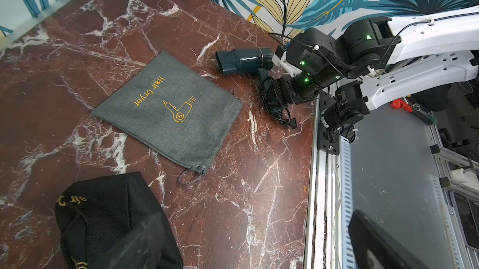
Question: Suppose one were moved onto the camera's line of sight to the other, both keeping their distances. Which of the black pouch at (102, 206) or the grey pouch at (169, 107) would do the blocking? Return JSON.
Answer: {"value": "the black pouch"}

Question: Someone sees this photo directly on a screen. Which half, left or right, should they look at to find the black pouch at (102, 206)? Return JSON.
Answer: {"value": "left"}

Question: To close the horizontal gap between the black pouch at (102, 206) and the gripper by moving only the gripper, should it be shifted right or left? Return JSON.
Answer: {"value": "left"}

